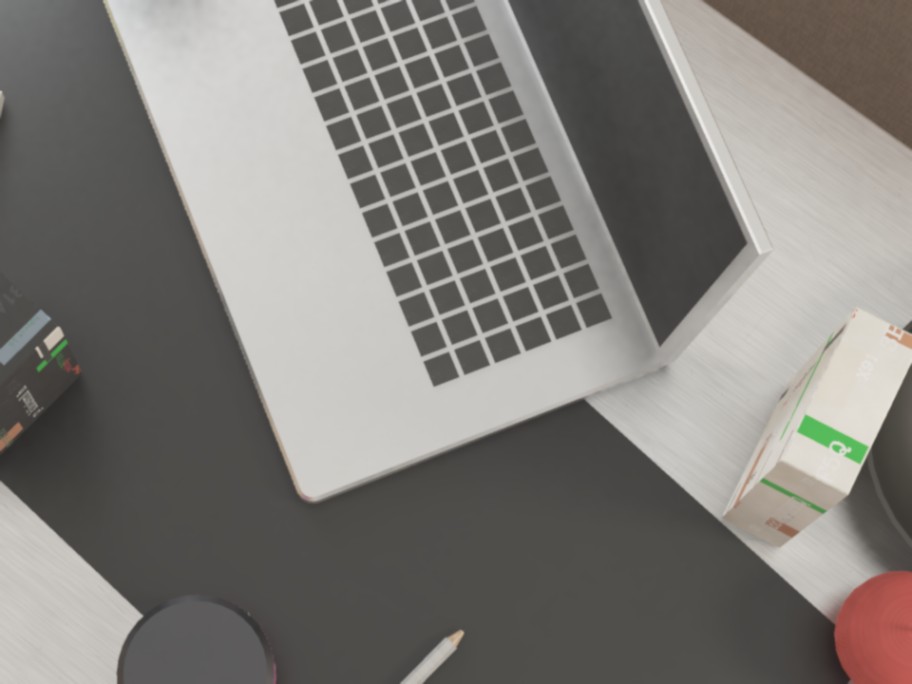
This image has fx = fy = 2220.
Which of the box near <822, 428> and the laptop near <441, 208> is at the front, depth-wise?
Measured from the camera, the closer of the box near <822, 428> and the laptop near <441, 208> is the box.

How far is the box near <822, 428> located from the laptop near <441, 208>?
Measured in 3D, the distance from the box near <822, 428> to the laptop near <441, 208> is 0.29 m.

Where along the depth axis is the spot at <482, 58>, counting from the camera?
Judging by eye, the spot at <482, 58> is 1.31 m from the camera.

Depth reading at the spot at <662, 564>?
From the lens, the spot at <662, 564> is about 1.26 m away.

Report the depth value at the spot at <180, 213>.
The camera depth at the spot at <180, 213> is 1.29 m.

Could you estimate how far the spot at <143, 224> is from the camera?
Looking through the camera, the spot at <143, 224> is about 1.29 m away.

Work out how far the spot at <181, 189> is from the camera's viewpoint.
The camera is separated from the spot at <181, 189> by 1.28 m.

